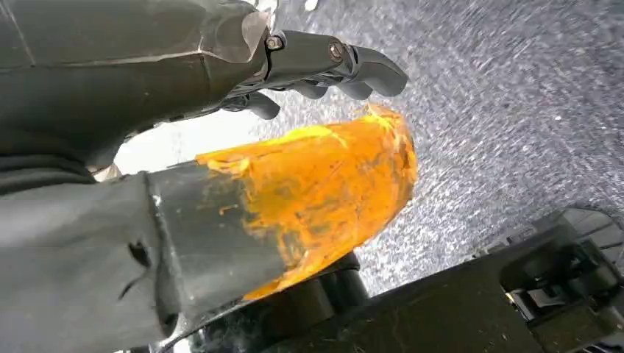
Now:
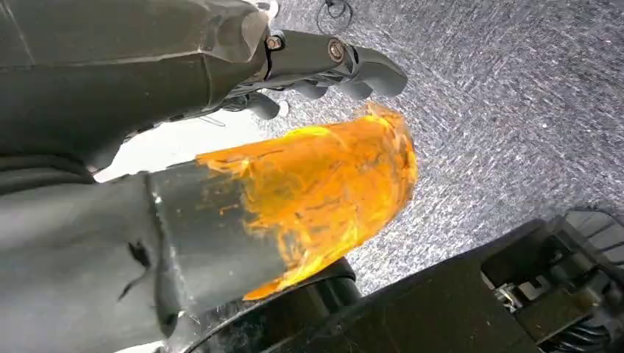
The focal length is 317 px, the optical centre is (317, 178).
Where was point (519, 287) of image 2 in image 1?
[529, 292]
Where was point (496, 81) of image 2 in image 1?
[515, 66]
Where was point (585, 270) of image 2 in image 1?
[608, 286]
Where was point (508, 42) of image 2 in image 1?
[535, 23]
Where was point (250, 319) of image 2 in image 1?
[249, 314]
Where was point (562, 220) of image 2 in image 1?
[560, 216]
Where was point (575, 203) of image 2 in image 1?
[575, 200]
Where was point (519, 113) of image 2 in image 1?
[534, 102]
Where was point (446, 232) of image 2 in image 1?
[440, 216]
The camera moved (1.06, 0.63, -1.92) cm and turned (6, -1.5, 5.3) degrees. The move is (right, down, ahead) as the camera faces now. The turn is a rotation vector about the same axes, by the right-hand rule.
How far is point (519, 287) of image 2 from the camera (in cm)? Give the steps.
Match in image 1: (529, 292)
Lens distortion: small
Without the rotation = (529, 292) rotated by (-6, 1.5, -5.3) degrees = (562, 311)
Disparity in x = 562 - 519 = 43 px
Pixels from centre = 562 - 317 = 245 px
Depth = (focal length · move right - pixels from centre · move ahead) / disparity = (317 · 1.06 - 245 · (-1.92)) / 43 = (336.02 - (-470.4)) / 43 = 806.42 / 43 = 18.8 cm
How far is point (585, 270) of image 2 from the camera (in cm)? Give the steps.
Match in image 1: (608, 286)
Lens distortion: small
Without the rotation = (608, 286) rotated by (-6, 1.5, -5.3) degrees = (646, 298)
Disparity in x = 646 - 585 = 61 px
Pixels from centre = 646 - 317 = 329 px
Depth = (focal length · move right - pixels from centre · move ahead) / disparity = (317 · 1.06 - 329 · (-1.92)) / 61 = (336.02 - (-631.68)) / 61 = 967.7 / 61 = 15.9 cm
